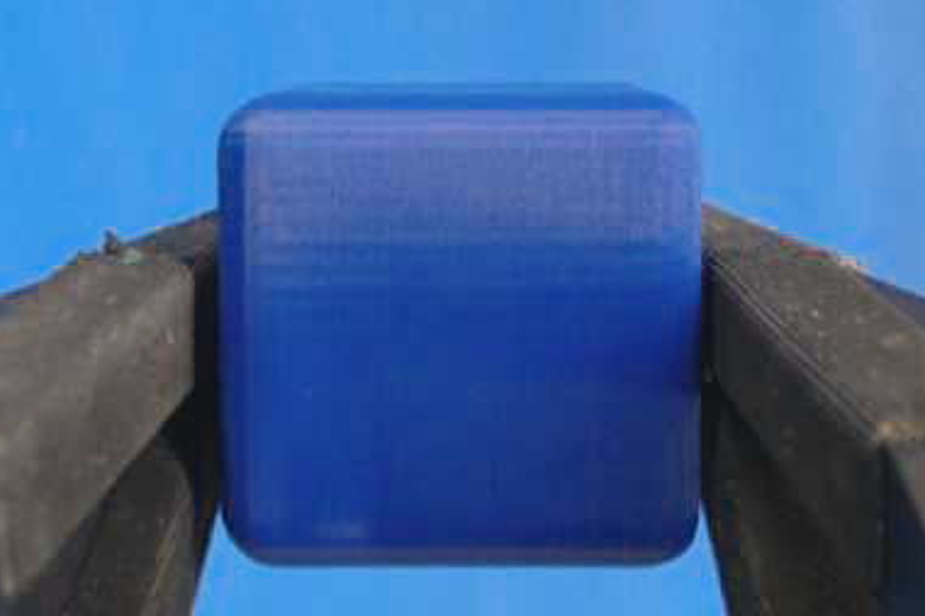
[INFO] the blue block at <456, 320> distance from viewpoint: 135 mm.
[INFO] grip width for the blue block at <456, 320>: 42 mm.
